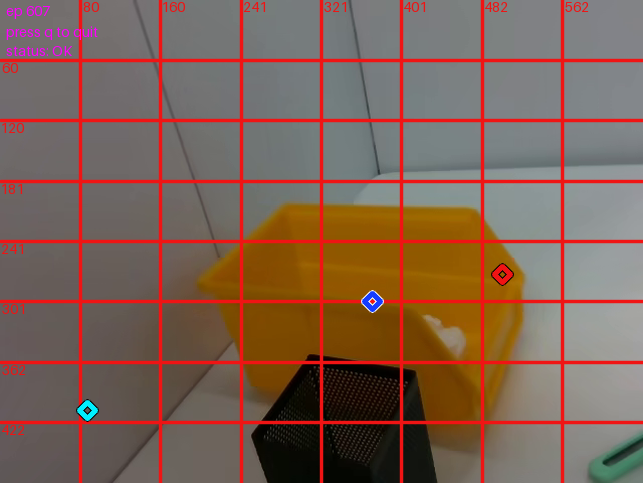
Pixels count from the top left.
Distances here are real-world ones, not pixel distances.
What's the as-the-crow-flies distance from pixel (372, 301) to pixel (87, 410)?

Estimated: 22.4 cm.

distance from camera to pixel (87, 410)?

That's 45.0 cm.

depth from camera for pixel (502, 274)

Depth: 48.9 cm.

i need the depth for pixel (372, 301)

Roughly 39.9 cm.

